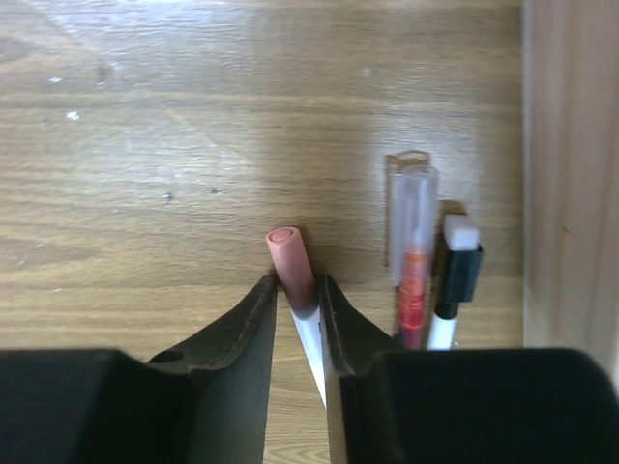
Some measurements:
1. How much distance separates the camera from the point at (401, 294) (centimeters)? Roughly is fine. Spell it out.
Fourteen centimetres.
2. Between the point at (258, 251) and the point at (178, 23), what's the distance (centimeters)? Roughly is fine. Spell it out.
Eight centimetres.
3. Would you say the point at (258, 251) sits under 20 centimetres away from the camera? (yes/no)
Yes.
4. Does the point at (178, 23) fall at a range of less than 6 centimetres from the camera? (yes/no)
No.
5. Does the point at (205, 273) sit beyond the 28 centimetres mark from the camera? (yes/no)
No.
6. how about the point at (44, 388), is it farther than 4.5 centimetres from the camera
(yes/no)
No.
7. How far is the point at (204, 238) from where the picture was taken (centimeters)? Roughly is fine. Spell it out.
Fourteen centimetres.
